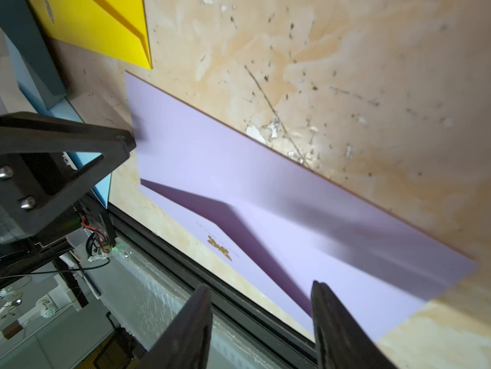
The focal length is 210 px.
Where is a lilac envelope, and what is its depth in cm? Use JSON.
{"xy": [308, 232], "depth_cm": 11.6}
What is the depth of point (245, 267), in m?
0.162
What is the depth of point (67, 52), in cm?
19.1
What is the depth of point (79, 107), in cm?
22.2
